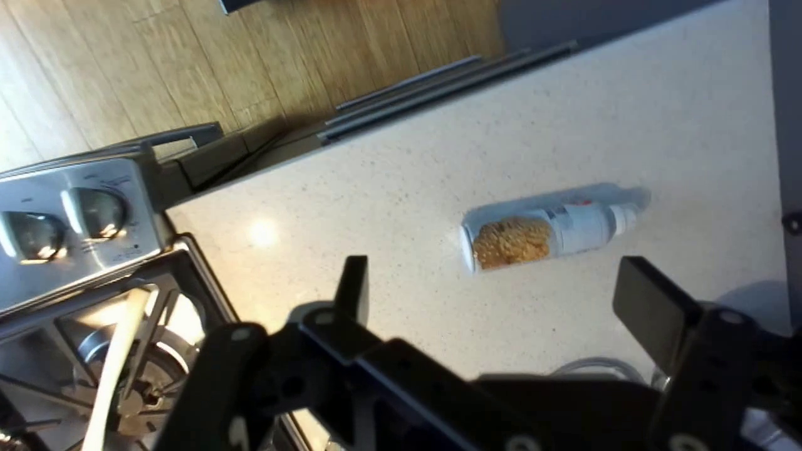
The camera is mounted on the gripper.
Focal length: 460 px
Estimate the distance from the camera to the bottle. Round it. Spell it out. Nineteen inches.
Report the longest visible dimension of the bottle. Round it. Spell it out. Eight inches.
